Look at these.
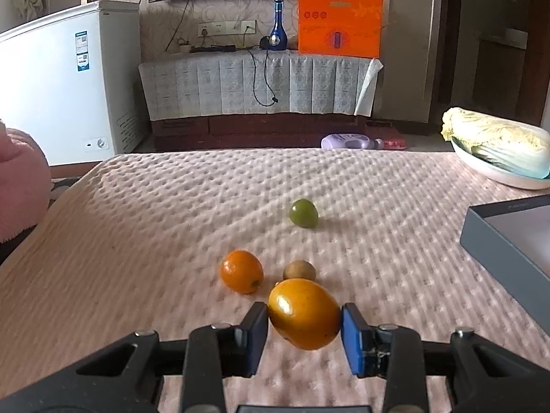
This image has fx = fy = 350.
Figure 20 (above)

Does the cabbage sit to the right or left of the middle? right
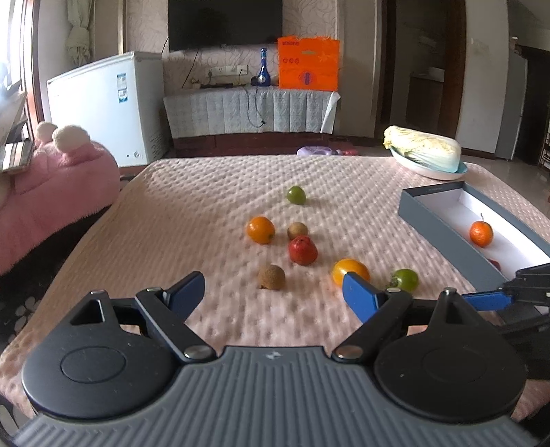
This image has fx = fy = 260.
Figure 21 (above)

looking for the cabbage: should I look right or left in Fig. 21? right
